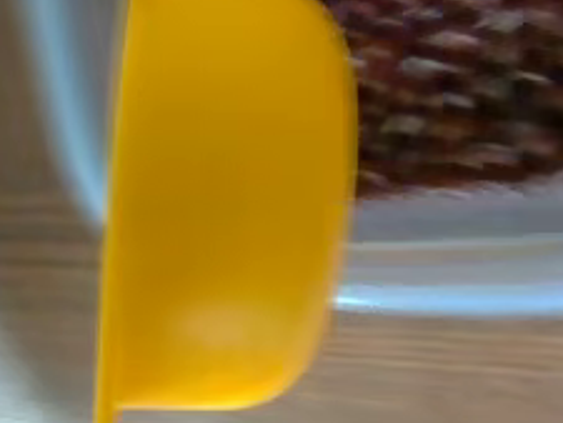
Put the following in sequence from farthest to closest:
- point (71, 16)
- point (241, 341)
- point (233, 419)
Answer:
point (233, 419)
point (71, 16)
point (241, 341)

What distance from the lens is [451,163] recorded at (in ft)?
0.591

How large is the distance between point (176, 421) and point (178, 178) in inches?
7.92

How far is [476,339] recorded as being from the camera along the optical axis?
0.752 feet

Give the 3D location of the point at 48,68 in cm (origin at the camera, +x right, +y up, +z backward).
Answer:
(-5.2, 3.2, -17.8)

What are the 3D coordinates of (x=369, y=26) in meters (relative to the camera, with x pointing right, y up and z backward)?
(0.017, 0.037, -0.176)

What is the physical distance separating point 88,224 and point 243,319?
19.0 centimetres

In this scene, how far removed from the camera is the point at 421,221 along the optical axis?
0.189 meters

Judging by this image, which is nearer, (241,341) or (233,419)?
(241,341)

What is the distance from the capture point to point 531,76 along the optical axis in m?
0.168

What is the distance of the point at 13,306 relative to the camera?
310 millimetres

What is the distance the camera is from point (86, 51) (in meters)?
0.177

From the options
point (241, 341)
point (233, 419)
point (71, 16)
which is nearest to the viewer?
point (241, 341)

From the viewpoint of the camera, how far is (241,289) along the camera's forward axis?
0.103m

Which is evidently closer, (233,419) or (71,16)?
(71,16)

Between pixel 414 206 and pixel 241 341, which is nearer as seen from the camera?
pixel 241 341

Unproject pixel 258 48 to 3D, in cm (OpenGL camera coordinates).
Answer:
(-0.3, 2.1, -10.9)

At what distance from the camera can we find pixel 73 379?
30.4 centimetres

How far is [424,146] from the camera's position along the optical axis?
0.180 m

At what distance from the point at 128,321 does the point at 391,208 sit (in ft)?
0.328

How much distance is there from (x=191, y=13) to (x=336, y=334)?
155 millimetres

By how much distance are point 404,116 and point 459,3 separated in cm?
2.4
